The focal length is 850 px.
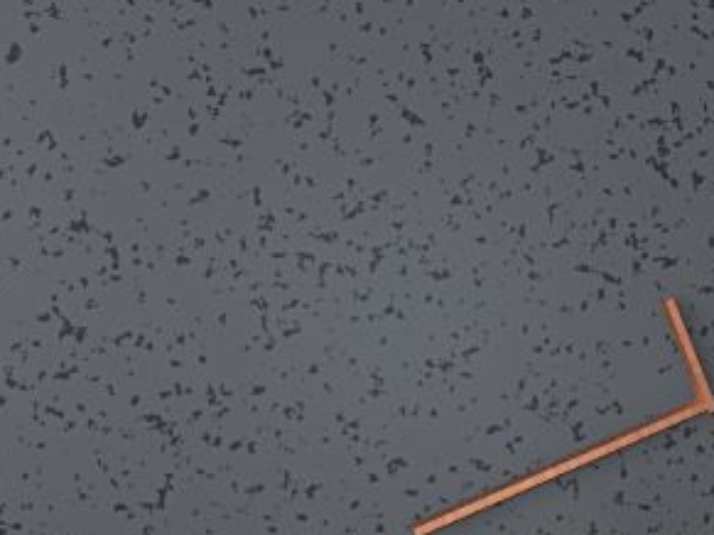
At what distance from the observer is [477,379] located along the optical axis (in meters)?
0.21

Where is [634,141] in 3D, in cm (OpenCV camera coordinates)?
(6.9, -3.1, 20.7)

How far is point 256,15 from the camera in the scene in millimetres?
211

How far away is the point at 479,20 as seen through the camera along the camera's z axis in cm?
21.0

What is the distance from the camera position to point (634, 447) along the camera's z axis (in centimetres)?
20.4

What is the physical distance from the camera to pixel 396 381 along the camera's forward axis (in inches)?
8.14

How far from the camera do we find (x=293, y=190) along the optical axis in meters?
0.21

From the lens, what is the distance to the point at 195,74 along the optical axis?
0.21 m

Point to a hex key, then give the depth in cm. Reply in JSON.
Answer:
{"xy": [599, 447], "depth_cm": 20.1}

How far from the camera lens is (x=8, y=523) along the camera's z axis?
8.19 inches
